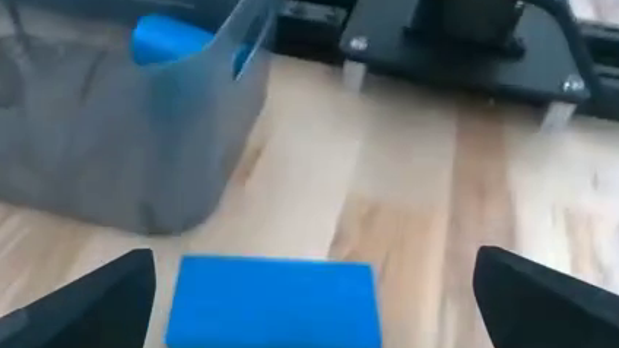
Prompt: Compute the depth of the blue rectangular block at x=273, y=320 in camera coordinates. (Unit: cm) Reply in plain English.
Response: It's about 13.3 cm away.

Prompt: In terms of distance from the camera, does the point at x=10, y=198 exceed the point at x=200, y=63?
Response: yes

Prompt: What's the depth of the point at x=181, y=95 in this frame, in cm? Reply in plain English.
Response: That's 14.0 cm.

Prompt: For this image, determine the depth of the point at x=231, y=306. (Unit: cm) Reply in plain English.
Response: 13.5 cm from the camera.

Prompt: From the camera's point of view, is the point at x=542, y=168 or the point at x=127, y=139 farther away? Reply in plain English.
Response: The point at x=542, y=168, by depth.

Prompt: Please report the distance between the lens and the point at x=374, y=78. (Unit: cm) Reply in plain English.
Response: Depth: 27.9 cm.

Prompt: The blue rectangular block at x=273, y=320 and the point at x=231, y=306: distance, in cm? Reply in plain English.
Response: My estimate is 1.3 cm.

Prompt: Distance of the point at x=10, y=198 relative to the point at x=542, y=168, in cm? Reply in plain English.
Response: About 23.8 cm apart.

